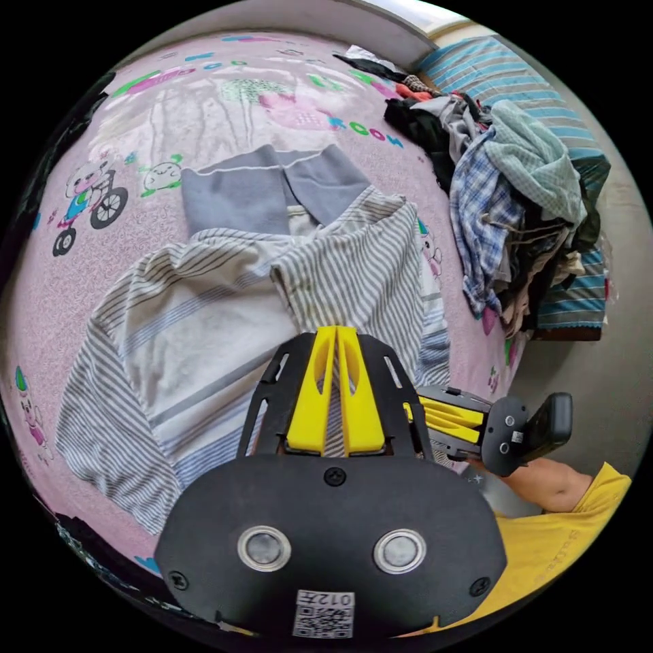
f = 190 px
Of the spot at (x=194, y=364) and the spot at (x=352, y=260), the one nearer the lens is the spot at (x=194, y=364).
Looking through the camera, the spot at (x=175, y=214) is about 0.150 metres away.
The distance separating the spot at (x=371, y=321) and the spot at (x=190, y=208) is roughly 0.251 metres.
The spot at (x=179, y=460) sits 0.149 metres from the camera.
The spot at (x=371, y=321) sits 0.234 metres from the camera.
